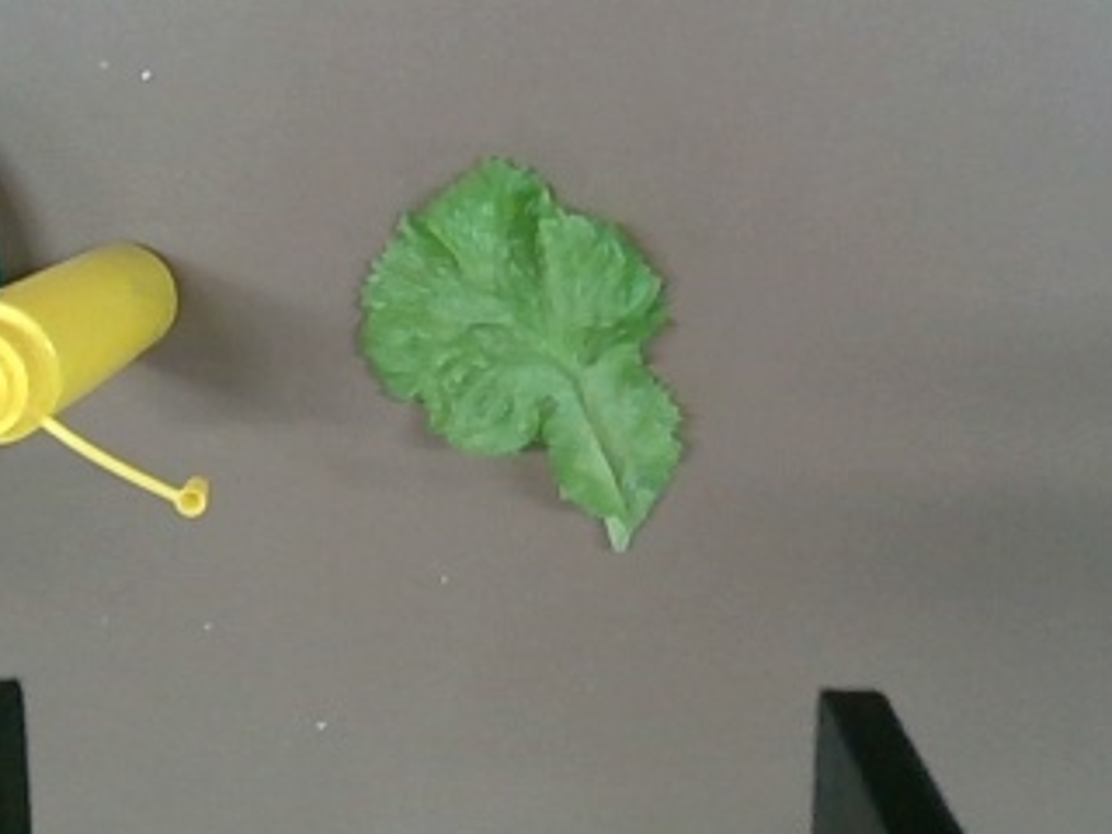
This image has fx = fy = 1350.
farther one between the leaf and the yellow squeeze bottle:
leaf
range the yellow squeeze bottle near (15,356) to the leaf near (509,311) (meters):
0.204
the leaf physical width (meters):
0.145
